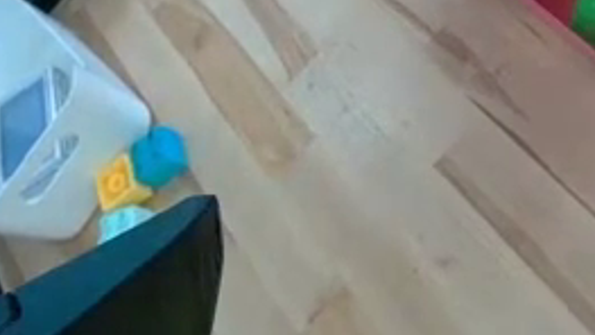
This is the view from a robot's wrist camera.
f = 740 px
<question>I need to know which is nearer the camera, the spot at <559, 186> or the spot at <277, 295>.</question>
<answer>spot at <559, 186></answer>
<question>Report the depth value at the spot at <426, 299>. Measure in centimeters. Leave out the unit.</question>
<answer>41.7</answer>
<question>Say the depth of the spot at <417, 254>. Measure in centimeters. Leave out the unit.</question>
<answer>42.8</answer>
